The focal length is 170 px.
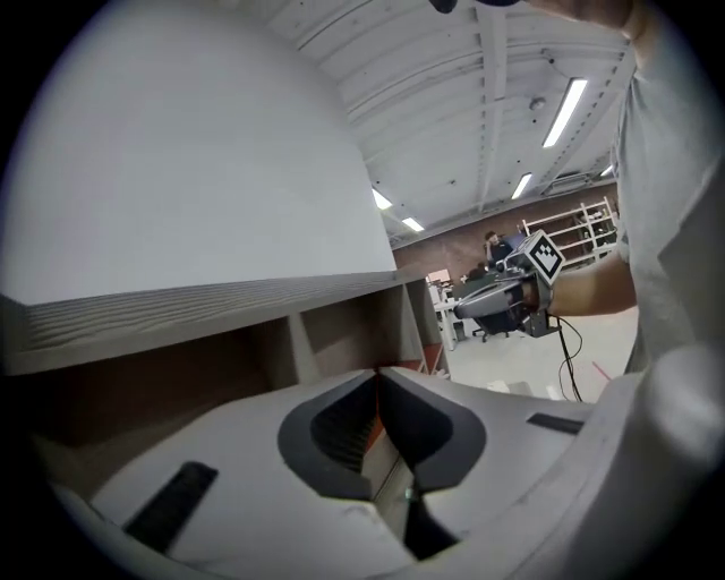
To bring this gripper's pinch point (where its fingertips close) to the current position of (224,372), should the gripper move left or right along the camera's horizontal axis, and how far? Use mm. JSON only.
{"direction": "left", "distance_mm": 198}

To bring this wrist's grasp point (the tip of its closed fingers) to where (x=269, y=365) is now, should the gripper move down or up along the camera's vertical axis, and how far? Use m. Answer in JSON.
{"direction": "down", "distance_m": 0.050}

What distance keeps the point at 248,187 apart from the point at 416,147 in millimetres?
2331

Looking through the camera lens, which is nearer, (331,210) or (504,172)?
(331,210)

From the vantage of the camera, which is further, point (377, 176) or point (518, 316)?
point (377, 176)

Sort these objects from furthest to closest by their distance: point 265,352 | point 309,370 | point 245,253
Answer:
point 245,253
point 265,352
point 309,370

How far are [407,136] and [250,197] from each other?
2146 millimetres

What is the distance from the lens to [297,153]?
15.02 inches

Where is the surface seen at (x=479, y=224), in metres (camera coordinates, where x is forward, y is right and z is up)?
(3.840, 2.719, 1.515)

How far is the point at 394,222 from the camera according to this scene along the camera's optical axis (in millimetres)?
3713

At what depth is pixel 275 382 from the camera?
183mm

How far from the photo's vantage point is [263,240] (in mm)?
266

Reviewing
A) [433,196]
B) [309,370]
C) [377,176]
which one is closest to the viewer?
[309,370]

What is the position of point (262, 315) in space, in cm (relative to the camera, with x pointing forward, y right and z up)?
(11.7, -8.6, -2.5)

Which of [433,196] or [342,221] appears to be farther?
[433,196]

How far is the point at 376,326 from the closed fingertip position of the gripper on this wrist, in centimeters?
35.2

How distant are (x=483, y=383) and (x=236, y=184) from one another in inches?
85.94

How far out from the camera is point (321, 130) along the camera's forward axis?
510 millimetres

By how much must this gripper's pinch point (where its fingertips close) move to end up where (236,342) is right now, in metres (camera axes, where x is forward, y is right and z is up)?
(0.076, -0.193, -0.026)

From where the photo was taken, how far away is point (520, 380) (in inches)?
47.89

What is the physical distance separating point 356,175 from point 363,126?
1330 millimetres

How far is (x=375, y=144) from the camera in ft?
5.417

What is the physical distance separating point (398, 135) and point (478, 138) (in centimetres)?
116.4

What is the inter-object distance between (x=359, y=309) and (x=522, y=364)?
6.856ft

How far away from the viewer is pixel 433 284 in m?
2.572

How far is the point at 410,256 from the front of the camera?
14.765 feet

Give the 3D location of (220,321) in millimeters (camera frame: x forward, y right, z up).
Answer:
(90, -103, -25)
